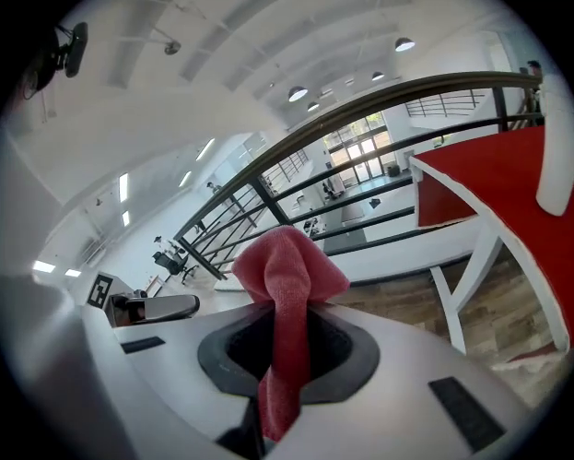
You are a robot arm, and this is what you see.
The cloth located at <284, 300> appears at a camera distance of 9 cm.
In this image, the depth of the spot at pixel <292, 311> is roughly 9 cm.
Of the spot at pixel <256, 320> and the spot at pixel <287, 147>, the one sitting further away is the spot at pixel <287, 147>.
